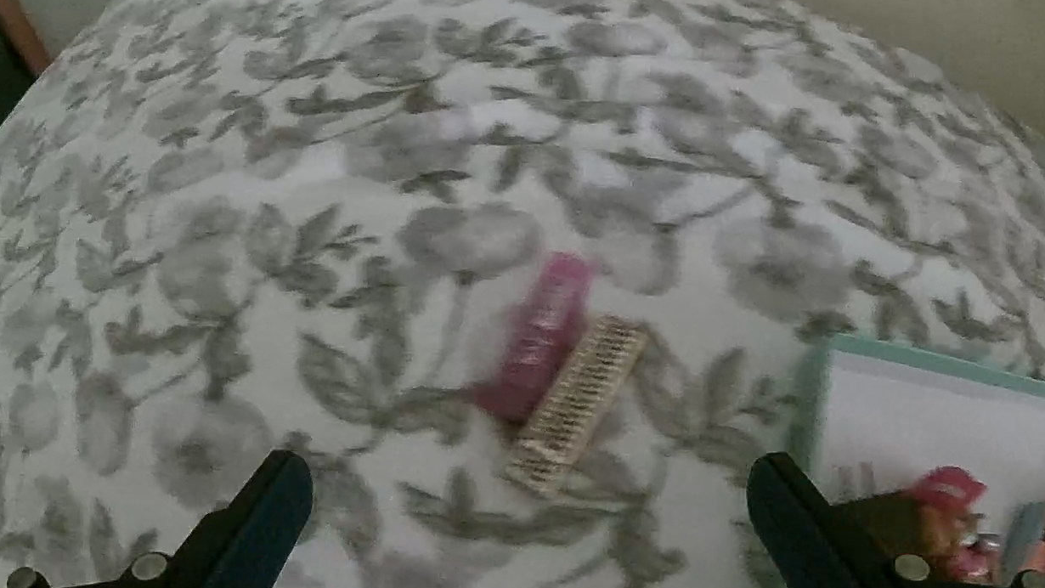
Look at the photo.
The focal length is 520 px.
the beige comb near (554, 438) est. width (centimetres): 2.3
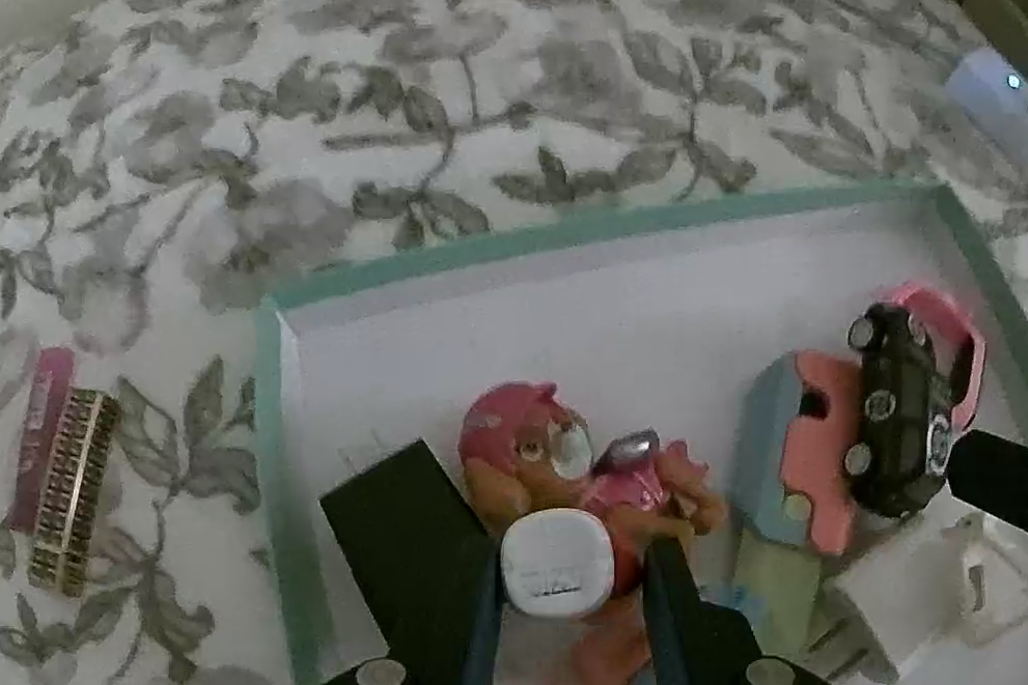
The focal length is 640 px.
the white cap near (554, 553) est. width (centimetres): 2.0
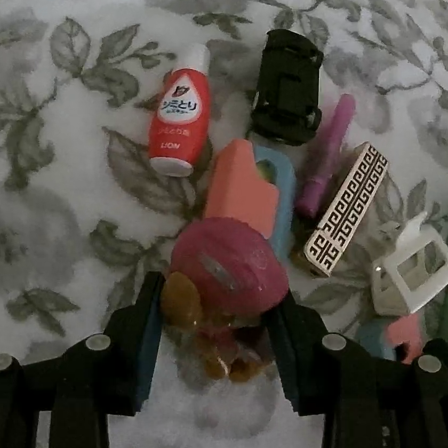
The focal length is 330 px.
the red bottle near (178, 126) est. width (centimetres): 2.5
